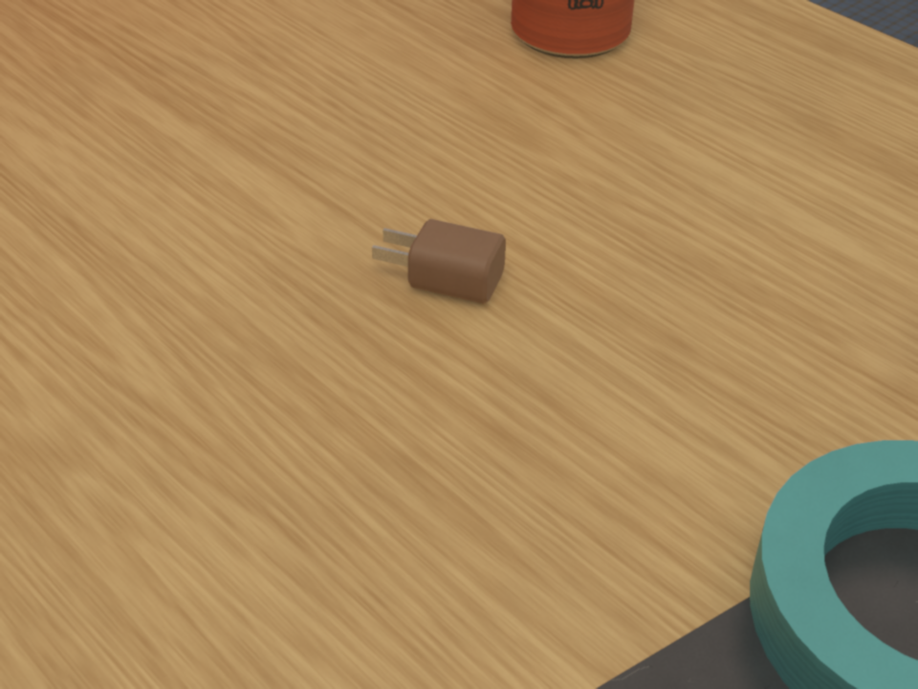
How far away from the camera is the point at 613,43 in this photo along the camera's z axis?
697 millimetres

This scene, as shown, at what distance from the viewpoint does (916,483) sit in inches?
17.43

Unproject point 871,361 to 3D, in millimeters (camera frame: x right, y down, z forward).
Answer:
(166, 7, 524)

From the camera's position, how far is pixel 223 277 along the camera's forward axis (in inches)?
21.95

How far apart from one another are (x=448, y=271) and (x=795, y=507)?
176mm

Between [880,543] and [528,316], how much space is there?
6.60 inches

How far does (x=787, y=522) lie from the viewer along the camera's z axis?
42.8 centimetres

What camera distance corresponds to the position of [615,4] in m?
0.680

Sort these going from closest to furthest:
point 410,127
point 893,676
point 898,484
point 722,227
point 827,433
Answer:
point 893,676, point 898,484, point 827,433, point 722,227, point 410,127

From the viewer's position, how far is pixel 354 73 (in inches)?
26.95

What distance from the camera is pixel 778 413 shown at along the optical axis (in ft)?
1.643

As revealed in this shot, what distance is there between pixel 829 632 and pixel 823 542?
35mm

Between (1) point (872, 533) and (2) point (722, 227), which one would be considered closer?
(1) point (872, 533)

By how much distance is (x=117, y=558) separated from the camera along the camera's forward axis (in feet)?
1.458

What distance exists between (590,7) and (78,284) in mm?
299

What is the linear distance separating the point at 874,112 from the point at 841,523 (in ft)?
0.967

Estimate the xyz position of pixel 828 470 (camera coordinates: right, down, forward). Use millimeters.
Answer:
(126, 43, 446)

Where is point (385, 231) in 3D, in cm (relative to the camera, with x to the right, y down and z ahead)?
(-3.1, -4.9, 56.0)

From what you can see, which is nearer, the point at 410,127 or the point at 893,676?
the point at 893,676

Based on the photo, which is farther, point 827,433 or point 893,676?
point 827,433

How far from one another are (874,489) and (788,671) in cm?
7.3

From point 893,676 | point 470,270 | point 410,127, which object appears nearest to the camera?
point 893,676

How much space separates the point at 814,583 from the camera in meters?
0.410
